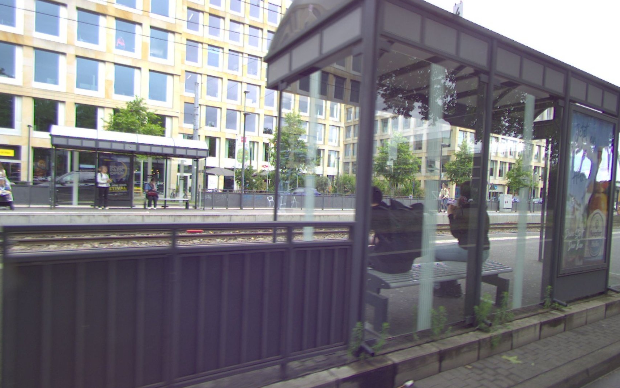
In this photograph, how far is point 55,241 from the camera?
328 inches

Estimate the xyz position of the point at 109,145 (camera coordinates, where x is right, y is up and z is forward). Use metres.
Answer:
(-7.50, 1.73, 13.10)

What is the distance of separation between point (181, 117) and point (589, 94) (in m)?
44.4

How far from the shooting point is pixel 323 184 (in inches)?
1773

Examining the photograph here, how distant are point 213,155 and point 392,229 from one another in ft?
149

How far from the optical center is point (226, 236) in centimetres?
1059

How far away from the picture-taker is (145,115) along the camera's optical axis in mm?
26110

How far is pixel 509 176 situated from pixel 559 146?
2259 inches

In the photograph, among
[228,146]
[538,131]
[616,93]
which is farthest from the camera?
[228,146]

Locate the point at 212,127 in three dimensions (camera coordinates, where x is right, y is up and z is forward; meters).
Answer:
(-12.70, 8.30, 45.97)

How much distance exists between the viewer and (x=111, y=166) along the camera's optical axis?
14634mm

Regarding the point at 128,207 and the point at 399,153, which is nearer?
the point at 128,207

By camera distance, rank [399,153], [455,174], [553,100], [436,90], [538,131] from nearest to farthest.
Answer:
[436,90] → [553,100] → [538,131] → [399,153] → [455,174]

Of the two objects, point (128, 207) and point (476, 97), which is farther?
point (128, 207)

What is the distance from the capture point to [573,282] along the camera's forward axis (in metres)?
4.34

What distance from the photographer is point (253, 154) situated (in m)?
49.2

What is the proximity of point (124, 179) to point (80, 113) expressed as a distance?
58.1m

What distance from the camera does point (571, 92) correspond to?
13.5 ft

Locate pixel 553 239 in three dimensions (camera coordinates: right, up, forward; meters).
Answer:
(2.67, -0.48, 4.00)

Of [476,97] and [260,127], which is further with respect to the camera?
[260,127]

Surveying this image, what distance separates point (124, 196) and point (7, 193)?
162 inches

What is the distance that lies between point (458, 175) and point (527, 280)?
42868 mm

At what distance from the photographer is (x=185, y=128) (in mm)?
43903
